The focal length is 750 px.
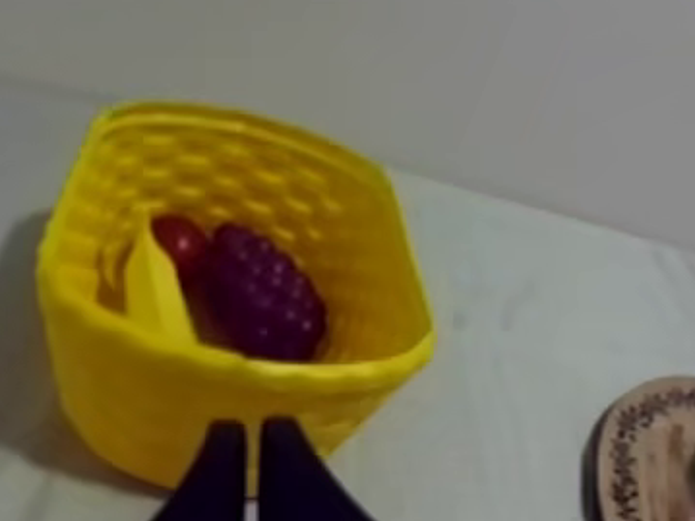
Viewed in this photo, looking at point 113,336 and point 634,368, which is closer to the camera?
point 113,336

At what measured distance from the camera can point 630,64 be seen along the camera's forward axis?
70.9 centimetres

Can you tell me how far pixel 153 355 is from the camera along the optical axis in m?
0.30

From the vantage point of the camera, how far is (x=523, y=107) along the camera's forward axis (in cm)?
73.6

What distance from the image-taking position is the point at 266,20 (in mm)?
689

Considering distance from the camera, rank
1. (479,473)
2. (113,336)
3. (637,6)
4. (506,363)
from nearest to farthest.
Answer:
(113,336)
(479,473)
(506,363)
(637,6)

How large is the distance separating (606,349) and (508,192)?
23.8cm

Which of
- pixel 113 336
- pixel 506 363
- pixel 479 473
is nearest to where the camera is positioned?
pixel 113 336

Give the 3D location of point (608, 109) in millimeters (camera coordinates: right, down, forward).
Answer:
(275, -155, 736)

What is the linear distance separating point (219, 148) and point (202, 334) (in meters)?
0.13

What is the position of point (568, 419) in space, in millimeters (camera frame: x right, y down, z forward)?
(160, 112, 514)

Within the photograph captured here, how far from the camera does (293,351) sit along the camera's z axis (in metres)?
0.44

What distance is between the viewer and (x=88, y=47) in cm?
69.9

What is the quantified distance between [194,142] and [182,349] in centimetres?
22.5

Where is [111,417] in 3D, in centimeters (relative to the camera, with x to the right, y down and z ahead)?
(-11.0, 7.4, 33.6)

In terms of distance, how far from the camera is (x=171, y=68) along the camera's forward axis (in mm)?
714

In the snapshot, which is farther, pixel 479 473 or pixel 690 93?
pixel 690 93

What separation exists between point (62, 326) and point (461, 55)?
515 millimetres

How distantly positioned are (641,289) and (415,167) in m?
0.26

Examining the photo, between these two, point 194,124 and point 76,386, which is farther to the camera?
point 194,124

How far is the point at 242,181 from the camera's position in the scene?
505 millimetres

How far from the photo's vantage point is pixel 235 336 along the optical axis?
44.5cm

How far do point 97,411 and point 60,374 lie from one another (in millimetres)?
26
